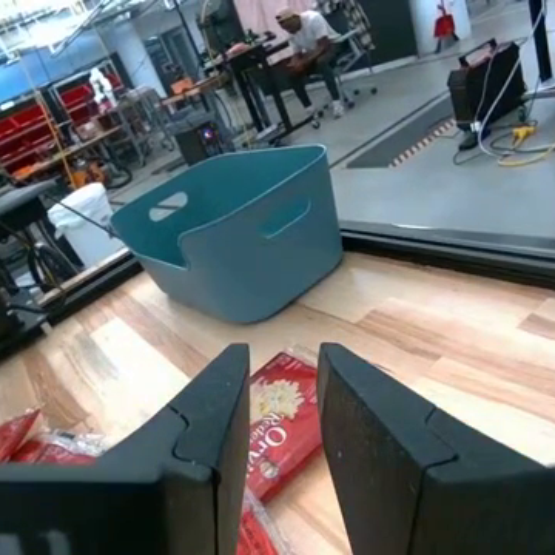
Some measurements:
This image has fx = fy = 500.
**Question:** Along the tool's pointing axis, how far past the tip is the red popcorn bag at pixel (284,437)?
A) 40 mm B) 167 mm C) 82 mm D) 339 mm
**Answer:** B) 167 mm

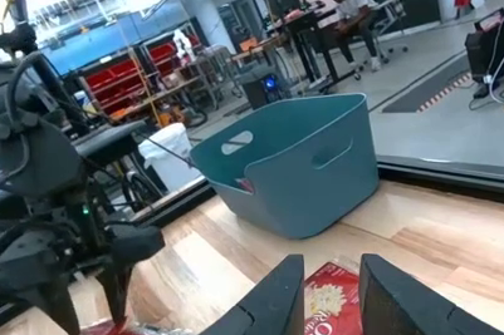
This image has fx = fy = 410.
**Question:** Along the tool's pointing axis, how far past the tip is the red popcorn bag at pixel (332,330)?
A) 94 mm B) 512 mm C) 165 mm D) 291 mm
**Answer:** C) 165 mm

